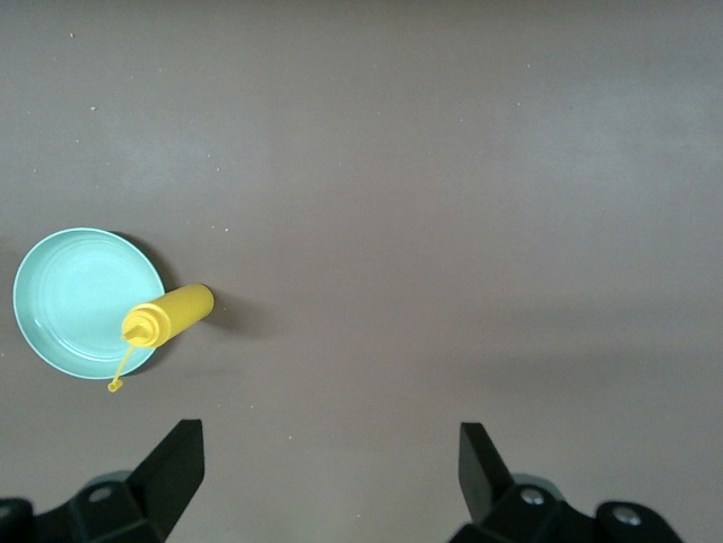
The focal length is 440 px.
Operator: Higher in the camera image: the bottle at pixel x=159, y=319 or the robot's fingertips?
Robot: The bottle at pixel x=159, y=319
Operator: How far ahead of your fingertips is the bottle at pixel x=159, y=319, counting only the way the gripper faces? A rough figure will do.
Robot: Approximately 27 centimeters
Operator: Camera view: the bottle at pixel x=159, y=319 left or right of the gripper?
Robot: Left
